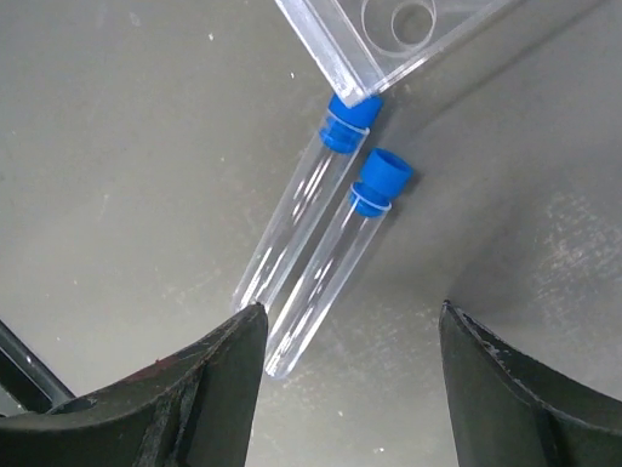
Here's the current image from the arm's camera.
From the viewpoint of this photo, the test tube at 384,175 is 5.1 inches away.
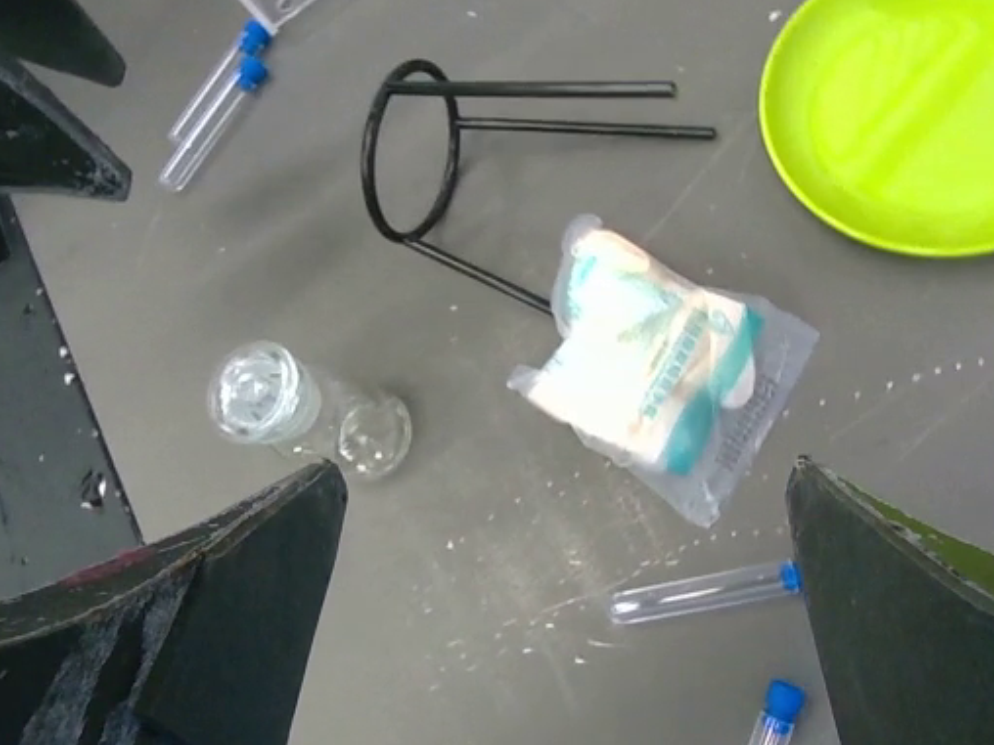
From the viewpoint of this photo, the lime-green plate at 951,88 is 13.3 inches away.
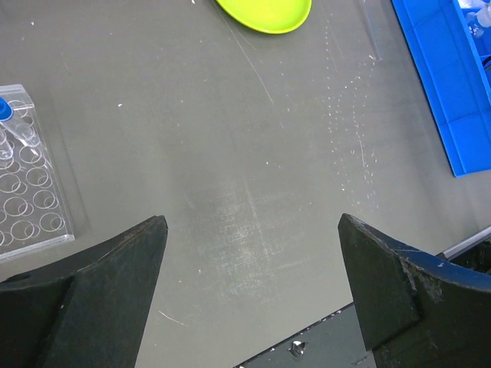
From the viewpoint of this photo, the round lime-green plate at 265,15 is 15.0 inches away.
